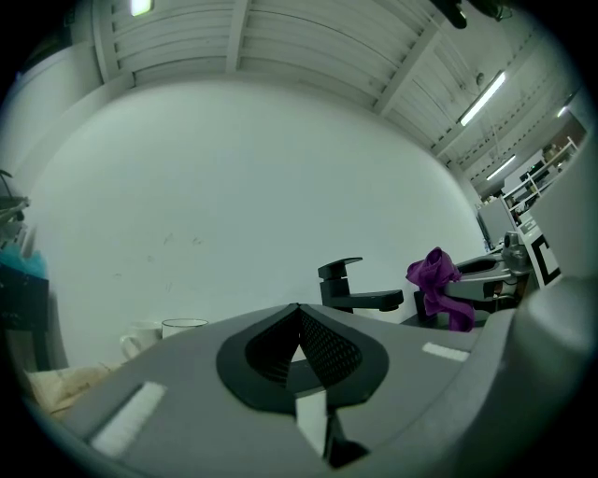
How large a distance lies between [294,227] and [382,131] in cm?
129.2

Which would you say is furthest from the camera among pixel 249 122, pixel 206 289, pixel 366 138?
pixel 366 138

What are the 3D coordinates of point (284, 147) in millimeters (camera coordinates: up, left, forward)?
(330, 54, 464)

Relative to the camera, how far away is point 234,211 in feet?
1.04

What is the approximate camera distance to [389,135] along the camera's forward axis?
0.95 m

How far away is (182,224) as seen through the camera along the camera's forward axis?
0.27 meters

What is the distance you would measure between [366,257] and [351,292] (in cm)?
11.2

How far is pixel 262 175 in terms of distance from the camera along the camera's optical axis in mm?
380

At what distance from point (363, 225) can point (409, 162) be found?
91.1cm

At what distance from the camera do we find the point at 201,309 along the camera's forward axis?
221 millimetres

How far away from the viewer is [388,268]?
0.38 m

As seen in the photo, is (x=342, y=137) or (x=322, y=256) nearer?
(x=322, y=256)

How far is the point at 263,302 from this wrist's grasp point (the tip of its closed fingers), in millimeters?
188

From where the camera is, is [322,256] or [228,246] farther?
[322,256]

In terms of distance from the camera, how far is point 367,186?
1.623ft

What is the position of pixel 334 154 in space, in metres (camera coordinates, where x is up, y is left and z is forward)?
(0.342, -0.147, 0.527)

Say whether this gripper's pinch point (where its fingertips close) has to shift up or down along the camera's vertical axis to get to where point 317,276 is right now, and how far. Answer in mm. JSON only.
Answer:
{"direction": "down", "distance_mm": 38}

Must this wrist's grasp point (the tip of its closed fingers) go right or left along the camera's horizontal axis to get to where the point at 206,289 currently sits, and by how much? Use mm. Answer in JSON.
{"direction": "left", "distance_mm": 189}

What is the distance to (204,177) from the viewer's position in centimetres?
32.7

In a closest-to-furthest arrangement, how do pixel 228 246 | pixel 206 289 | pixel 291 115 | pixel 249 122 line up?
pixel 206 289, pixel 228 246, pixel 249 122, pixel 291 115

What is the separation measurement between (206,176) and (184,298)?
0.31 meters

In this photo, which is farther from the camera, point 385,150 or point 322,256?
point 385,150

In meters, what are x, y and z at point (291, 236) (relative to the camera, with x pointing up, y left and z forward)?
(0.000, 0.018, 0.333)

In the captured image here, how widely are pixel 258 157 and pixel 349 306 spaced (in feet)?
1.54

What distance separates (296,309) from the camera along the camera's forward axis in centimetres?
10.2

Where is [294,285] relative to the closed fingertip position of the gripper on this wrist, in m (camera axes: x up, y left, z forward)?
(-0.051, 0.018, 0.183)

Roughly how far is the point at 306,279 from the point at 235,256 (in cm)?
16.1
